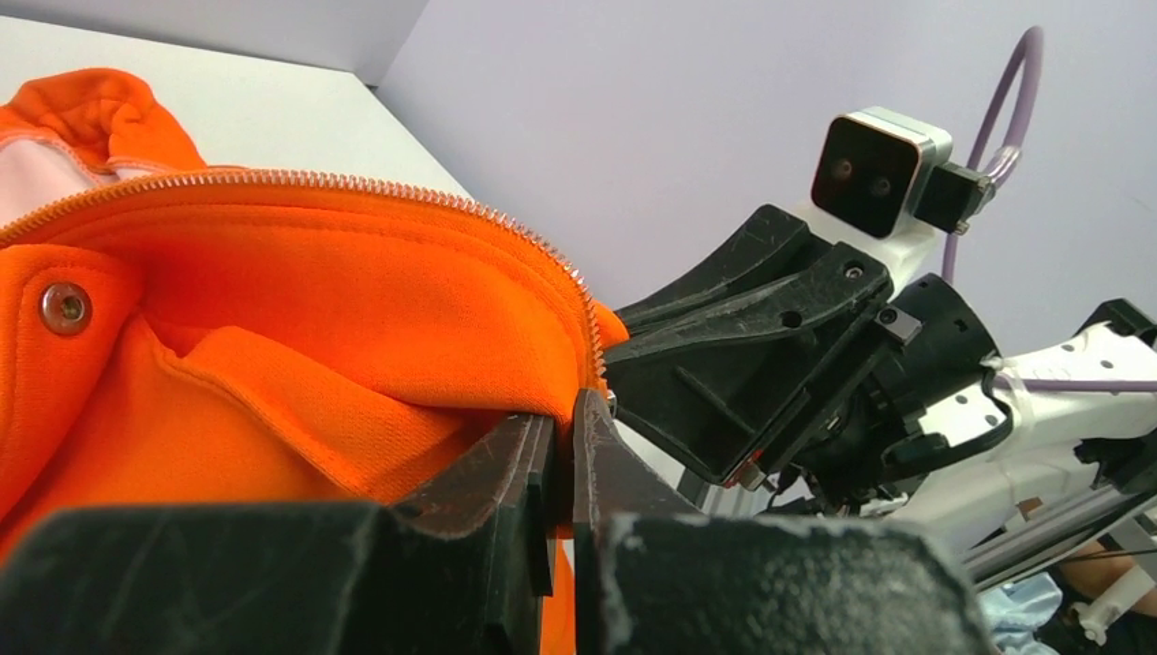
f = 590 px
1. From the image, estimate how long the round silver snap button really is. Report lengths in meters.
About 0.011 m.
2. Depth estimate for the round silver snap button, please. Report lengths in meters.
About 0.123 m.
